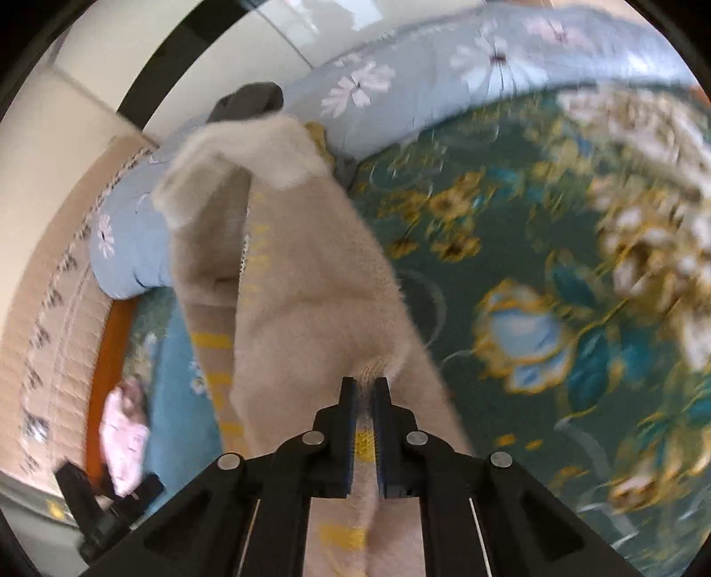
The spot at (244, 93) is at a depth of 0.287 m.
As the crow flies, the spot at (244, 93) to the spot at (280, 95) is 0.064 m.
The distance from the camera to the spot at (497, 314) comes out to 0.185 m.
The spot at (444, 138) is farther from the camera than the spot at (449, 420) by 0.155 m.
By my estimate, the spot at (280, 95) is 0.327 m from the camera.
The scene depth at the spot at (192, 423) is 0.353 m.
